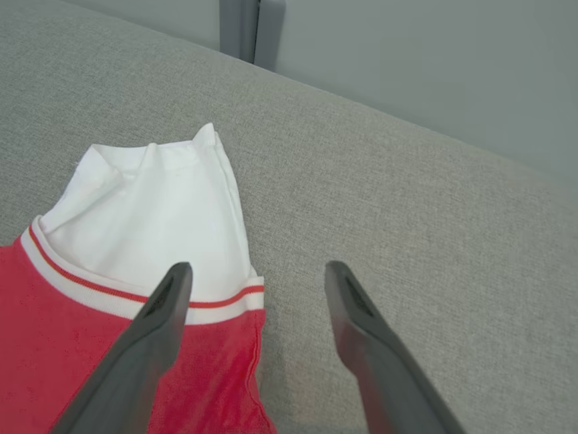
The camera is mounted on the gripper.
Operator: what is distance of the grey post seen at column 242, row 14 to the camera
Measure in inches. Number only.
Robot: 21.6
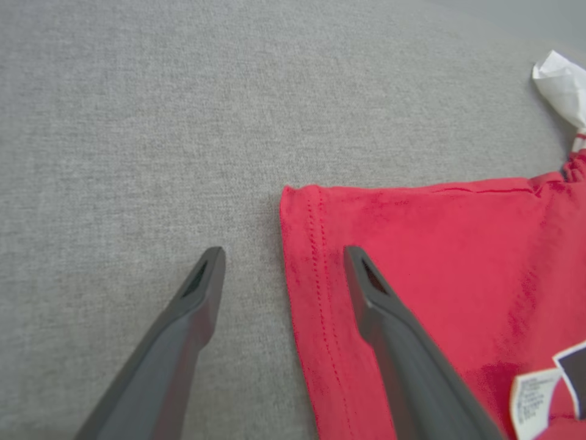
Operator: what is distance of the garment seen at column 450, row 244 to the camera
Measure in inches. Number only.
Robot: 6.2
